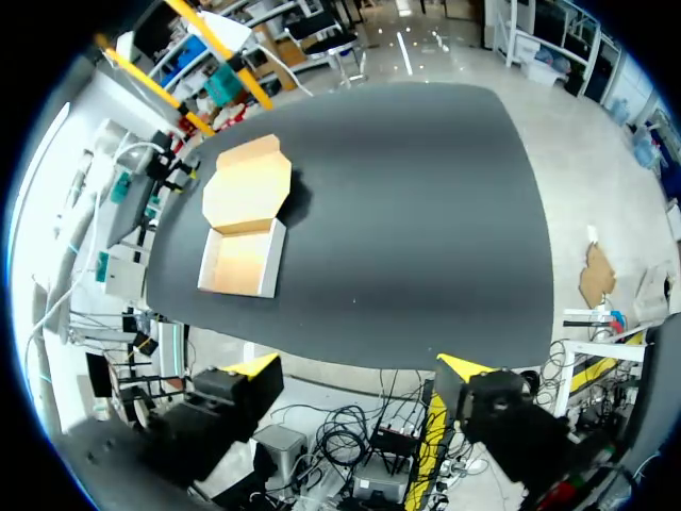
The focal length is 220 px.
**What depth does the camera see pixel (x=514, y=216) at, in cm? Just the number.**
31.2

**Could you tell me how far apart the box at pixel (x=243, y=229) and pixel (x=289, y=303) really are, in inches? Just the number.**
7.9

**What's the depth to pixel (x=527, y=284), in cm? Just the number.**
28.7

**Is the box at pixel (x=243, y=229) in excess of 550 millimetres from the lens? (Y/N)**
N

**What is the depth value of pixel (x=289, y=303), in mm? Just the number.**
385

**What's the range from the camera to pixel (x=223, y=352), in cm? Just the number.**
130.7

